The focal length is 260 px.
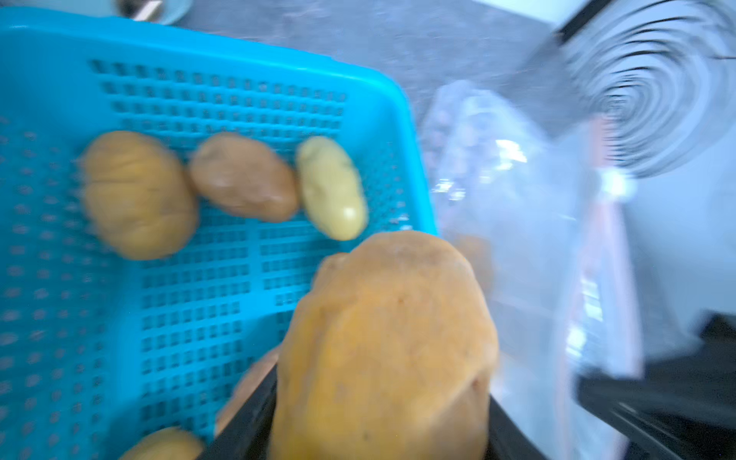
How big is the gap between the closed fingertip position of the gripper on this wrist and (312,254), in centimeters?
17.9

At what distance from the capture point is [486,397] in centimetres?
6.0

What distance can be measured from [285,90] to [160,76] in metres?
0.081

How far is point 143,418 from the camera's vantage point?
188 millimetres

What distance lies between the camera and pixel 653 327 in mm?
453

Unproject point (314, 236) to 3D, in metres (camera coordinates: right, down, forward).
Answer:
(-0.054, 0.005, 0.269)

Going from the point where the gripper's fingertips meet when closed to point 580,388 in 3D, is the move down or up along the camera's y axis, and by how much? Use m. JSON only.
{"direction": "down", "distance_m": 0.033}

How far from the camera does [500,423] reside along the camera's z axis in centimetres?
6.3

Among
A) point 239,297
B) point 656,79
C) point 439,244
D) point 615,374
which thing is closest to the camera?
point 439,244

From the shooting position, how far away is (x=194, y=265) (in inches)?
8.82

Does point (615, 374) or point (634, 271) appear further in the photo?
point (634, 271)

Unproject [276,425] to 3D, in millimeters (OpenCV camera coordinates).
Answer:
(-22, 44, 63)

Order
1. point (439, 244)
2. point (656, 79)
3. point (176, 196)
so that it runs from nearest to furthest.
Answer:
point (439, 244), point (176, 196), point (656, 79)

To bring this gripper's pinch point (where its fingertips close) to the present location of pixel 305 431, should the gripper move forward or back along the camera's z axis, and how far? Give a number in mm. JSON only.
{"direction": "back", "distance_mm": 41}

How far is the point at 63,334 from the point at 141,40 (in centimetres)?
17.4

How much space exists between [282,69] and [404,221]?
0.141 m

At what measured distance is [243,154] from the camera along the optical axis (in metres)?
0.203

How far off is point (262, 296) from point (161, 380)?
8.9 centimetres

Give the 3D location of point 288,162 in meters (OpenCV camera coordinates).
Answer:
(-0.078, -0.065, 0.259)

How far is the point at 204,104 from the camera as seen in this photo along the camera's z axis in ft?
0.640

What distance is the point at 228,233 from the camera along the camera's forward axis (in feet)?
0.787

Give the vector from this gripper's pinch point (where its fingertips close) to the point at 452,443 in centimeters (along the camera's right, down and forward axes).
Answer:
(1.8, -1.0, -4.3)

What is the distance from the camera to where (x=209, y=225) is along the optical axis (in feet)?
0.776

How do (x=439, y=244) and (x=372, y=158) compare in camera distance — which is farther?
(x=372, y=158)

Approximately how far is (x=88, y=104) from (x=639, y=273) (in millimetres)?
782

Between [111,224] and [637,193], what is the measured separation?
0.843 m
